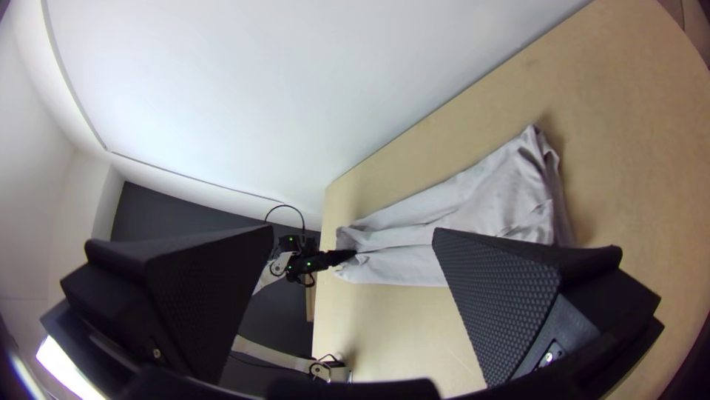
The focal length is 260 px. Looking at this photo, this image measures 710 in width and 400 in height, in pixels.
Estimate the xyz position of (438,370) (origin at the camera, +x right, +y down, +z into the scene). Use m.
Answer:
(0.156, 0.371, 0.337)

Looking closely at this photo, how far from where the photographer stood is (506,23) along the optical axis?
35.4 centimetres

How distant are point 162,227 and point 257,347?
145.6 centimetres

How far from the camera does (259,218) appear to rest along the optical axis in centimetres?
176.9

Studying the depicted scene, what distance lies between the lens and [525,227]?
0.976 feet

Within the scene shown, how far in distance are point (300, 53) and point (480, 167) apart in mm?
413

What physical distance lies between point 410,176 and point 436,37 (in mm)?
324

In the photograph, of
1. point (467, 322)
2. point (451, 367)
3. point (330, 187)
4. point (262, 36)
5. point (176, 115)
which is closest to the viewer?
point (467, 322)

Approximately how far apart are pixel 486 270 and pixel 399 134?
67.4cm

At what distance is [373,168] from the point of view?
0.764 m

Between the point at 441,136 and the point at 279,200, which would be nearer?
the point at 441,136

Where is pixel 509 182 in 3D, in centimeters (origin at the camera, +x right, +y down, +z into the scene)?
(24.0, 2.1, 33.8)

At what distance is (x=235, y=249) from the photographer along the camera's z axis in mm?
75

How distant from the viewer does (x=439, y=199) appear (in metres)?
0.486

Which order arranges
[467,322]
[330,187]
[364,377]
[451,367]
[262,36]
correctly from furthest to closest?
[330,187]
[364,377]
[262,36]
[451,367]
[467,322]

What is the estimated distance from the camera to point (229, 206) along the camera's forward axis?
1555 mm

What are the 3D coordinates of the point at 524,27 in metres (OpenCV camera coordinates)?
(0.328, -0.273, 0.348)

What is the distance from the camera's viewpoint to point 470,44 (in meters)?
0.420

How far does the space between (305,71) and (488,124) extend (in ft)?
1.293

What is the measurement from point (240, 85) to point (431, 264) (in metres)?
0.593

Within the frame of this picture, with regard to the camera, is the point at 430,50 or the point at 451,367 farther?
the point at 430,50

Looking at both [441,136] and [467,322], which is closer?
[467,322]

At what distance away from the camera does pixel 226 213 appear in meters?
1.717
